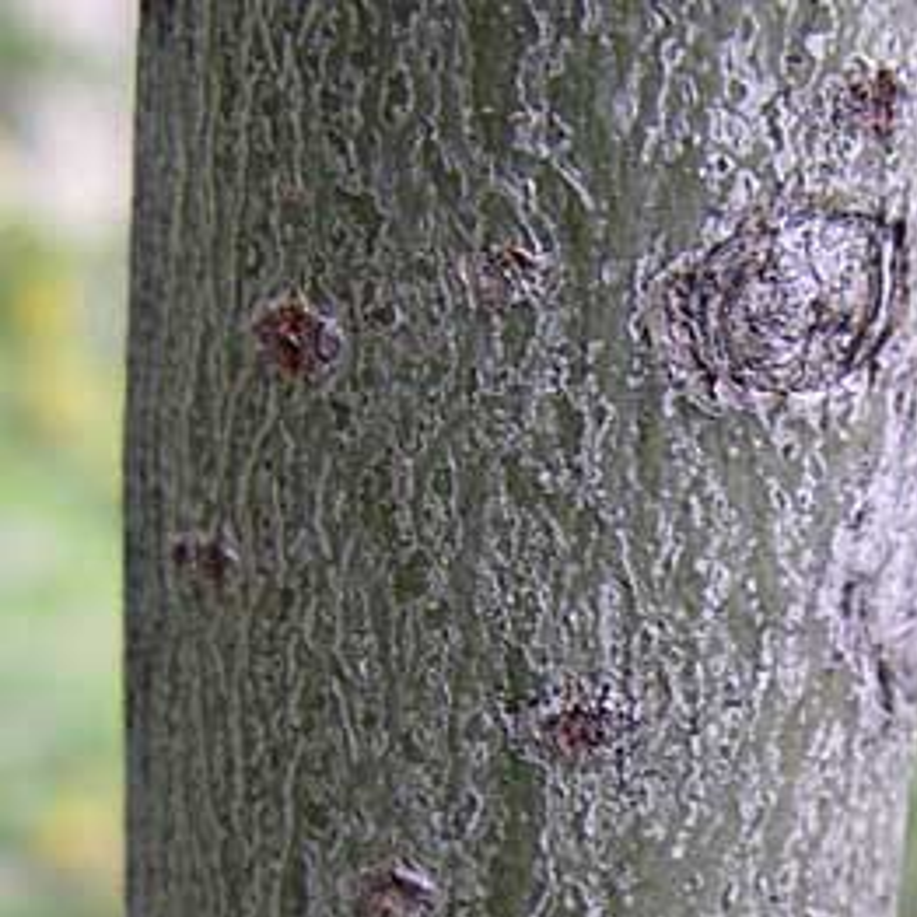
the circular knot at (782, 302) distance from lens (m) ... 0.362
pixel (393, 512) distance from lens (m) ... 0.366
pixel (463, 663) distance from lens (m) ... 0.369
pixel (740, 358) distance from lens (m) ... 0.362
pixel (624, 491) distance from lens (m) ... 0.362
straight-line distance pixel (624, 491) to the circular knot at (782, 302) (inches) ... 1.1
